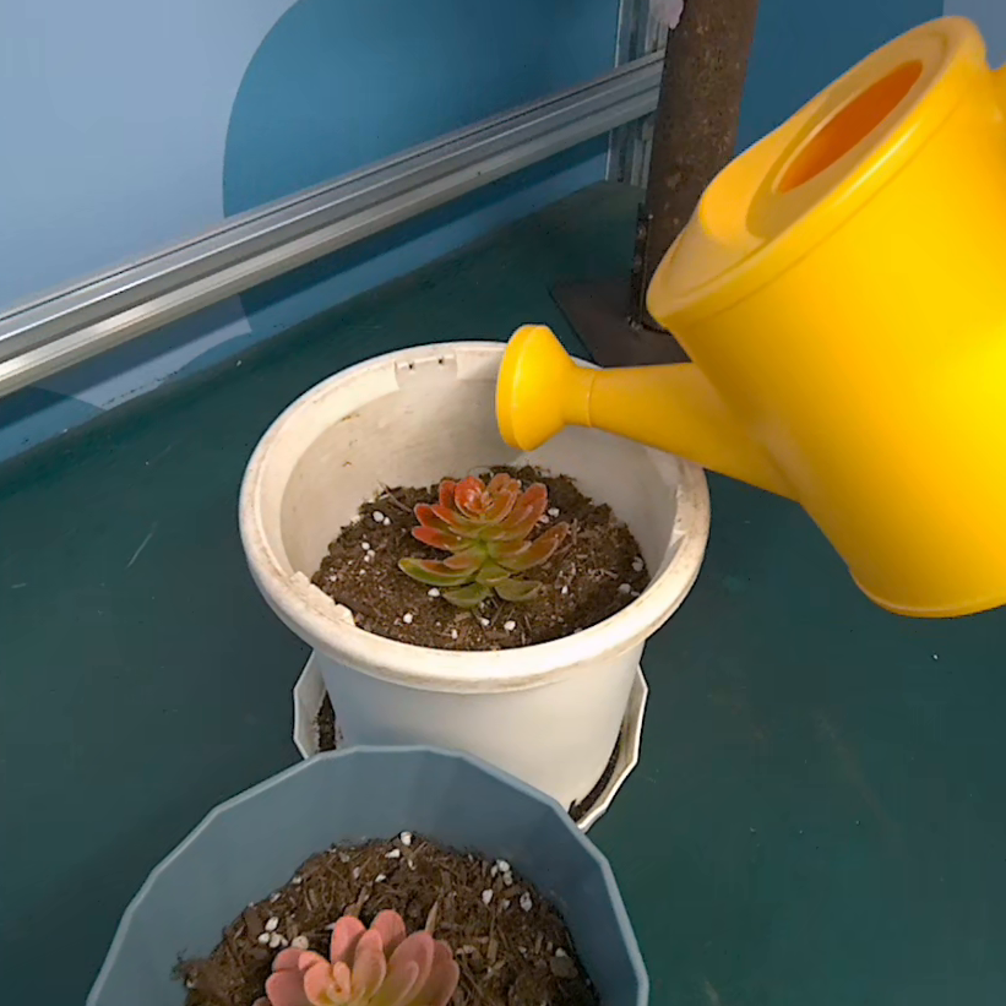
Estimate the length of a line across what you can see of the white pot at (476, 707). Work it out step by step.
True size ≈ 14.9 cm
Opposite edges: (238, 519), (683, 602)
Apparent size = √((683 - 238)² + (602 - 519)²) = 453 px
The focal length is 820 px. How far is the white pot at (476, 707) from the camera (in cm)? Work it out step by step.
Depth = focal length × true size / apparent size = 820 × 14.9 / 453 = 27.0 cm
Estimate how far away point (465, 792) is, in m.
0.253
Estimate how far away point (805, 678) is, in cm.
42.0
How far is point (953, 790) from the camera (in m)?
0.384
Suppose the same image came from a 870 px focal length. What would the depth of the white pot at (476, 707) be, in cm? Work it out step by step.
Depth = focal length × true size / apparent size = 870 × 14.9 / 453 = 28.6 cm
